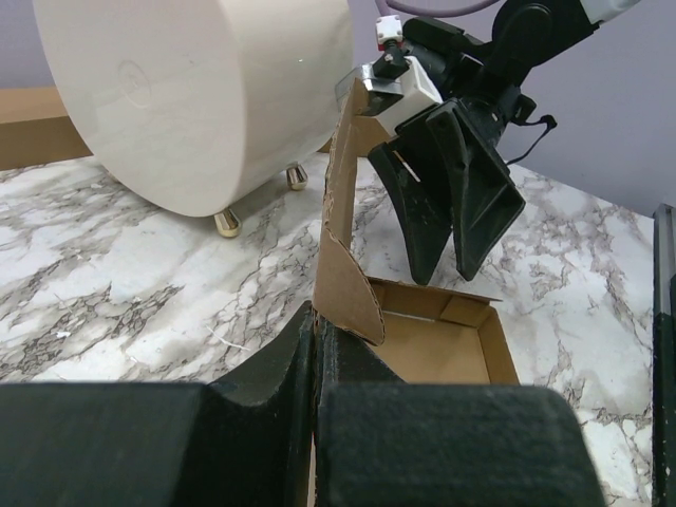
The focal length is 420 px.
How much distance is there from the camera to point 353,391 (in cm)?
3.3

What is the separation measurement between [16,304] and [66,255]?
0.200 feet

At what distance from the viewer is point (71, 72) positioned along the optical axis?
0.363 metres

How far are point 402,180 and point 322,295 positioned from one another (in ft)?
0.809

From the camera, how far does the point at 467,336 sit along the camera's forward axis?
0.363 m

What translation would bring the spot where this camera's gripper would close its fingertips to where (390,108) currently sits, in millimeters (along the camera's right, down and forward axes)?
(44, -134, 167)

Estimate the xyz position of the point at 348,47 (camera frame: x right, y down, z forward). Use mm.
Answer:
(6, -201, 389)

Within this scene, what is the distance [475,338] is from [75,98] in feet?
1.401

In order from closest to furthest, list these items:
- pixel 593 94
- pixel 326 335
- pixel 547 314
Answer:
pixel 326 335 < pixel 547 314 < pixel 593 94

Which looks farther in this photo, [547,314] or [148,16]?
[547,314]

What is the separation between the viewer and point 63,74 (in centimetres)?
37.0

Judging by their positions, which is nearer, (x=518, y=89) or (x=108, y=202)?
(x=518, y=89)

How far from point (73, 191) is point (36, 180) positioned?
0.043 metres

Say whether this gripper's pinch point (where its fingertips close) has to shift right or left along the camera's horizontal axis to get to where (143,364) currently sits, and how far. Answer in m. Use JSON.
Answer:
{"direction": "left", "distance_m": 0.133}

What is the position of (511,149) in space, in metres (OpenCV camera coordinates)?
(0.299, -0.193, 0.726)

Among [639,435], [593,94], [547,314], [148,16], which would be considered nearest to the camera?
[148,16]

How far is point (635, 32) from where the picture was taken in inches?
22.48

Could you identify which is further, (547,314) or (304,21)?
(547,314)

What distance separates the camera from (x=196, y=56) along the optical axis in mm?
288

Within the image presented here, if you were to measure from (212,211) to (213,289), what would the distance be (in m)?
0.073

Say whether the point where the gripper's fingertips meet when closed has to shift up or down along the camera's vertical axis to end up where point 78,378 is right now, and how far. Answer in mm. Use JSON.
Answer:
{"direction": "down", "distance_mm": 61}

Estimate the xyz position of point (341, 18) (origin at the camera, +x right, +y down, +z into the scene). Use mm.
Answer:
(0, -217, 370)

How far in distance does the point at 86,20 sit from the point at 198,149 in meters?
0.128

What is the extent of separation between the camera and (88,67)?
1.144ft

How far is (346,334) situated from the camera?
10.9cm

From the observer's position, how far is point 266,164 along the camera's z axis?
366mm

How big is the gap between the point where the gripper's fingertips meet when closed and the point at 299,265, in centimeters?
25.2
